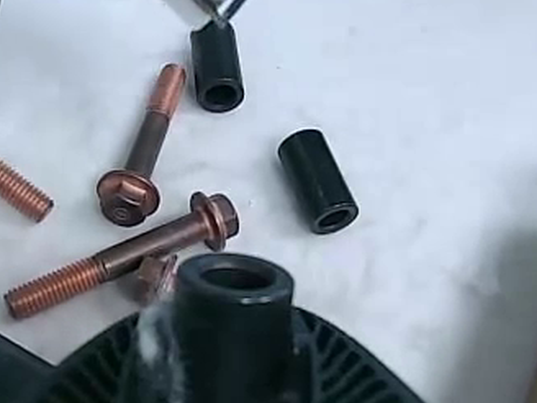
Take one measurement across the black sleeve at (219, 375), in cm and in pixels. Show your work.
True size: about 2.3 cm
Opposite edges: (142, 372), (285, 379)
Size in pixels = sqrt((285 - 142)^2 + (379 - 372)^2) = 143 px
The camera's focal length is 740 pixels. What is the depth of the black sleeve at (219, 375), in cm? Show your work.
Depth = focal length * true size / size in pixels = 740 * 2.3 / 143 = 11.9 cm
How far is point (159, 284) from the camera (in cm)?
23.2
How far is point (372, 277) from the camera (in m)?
0.257
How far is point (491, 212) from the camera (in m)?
0.287
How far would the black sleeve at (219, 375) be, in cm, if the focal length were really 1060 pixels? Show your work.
Depth = focal length * true size / size in pixels = 1060 * 2.3 / 143 = 17.0 cm
